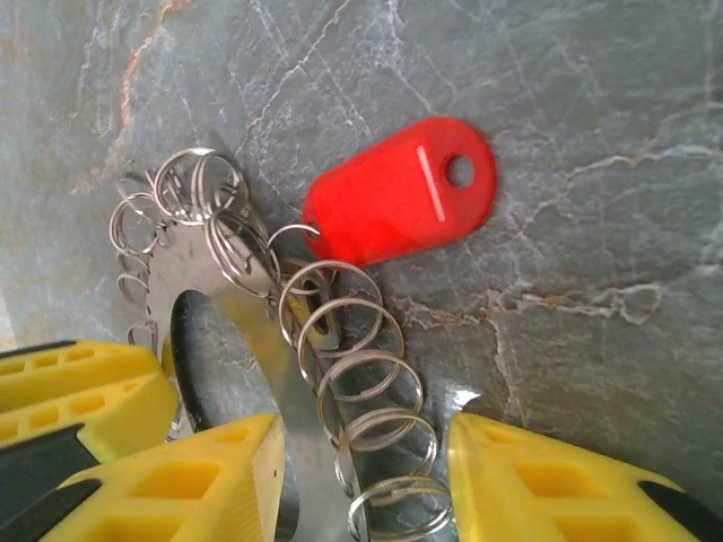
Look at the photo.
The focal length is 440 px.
- Report the depth value at the red tag at <395, 203>. Use a full sentence.
- The camera sees the red tag at <395, 203> at a depth of 8.5 centimetres.
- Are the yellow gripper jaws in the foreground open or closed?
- The yellow gripper jaws are open, with a gap between them.
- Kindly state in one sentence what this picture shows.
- The picture shows yellow gripper jaws near a metal holder with many rings and a red plastic tag on a veined grey surface.
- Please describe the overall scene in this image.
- A curved, flat metal holder carrying numerous wire rings lies on a grey stone-like surface marked with pale and rust-coloured veins. A red plastic tag with a hole at one end is attached to a ring beside it. Yellow and black gripper jaws extend into view from the lower part of the image.
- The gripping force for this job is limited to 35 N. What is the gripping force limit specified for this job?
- The specified gripping force limit is 35 N.
